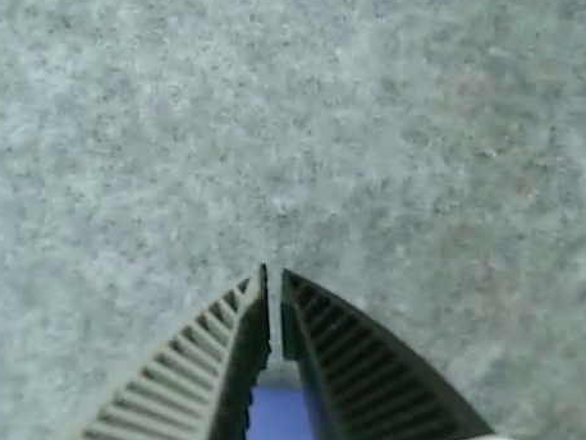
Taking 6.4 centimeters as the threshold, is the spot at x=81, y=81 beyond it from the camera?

yes

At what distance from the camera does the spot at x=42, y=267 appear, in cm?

That's 14.5 centimeters.

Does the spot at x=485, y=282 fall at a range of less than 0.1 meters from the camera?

no

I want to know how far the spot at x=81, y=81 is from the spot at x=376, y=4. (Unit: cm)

That's roughly 7.7 centimeters.

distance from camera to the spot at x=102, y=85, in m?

About 0.147 meters from the camera.

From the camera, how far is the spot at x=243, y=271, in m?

Depth: 0.147 meters.

